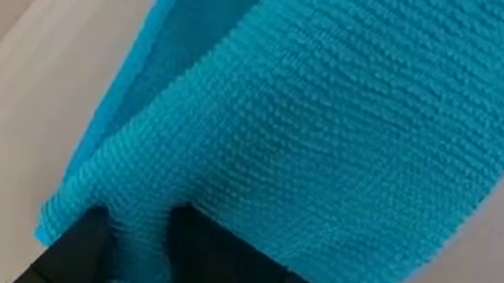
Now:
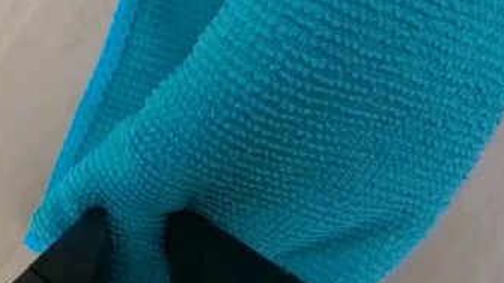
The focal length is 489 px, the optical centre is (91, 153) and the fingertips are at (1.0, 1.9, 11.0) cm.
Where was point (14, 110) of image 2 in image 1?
[49, 127]
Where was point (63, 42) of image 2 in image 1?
[99, 63]
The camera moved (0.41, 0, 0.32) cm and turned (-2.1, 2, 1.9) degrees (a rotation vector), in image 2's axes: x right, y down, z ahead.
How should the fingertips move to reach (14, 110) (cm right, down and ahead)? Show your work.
In image 1: (49, 127)
Lens distortion: small, but the parallax is too slight for a reliable depth
Estimated depth ≈ 11.8 cm
Right of the camera = (x - centre x) × depth / focal length = (14 - 91) × 11.8 / 489 = -1.9 cm
Down from the camera = (y - centre y) × depth / focal length = (110 - 153) × 11.8 / 489 = -1.0 cm
From the fingertips = (right, down, depth) - fingertips = (-1.9, -1.0, 11.8) - (1.0, 1.9, 11.0) = (-2.9, -2.9, 0.8) cm
Would closing now pinch that exact spot? no
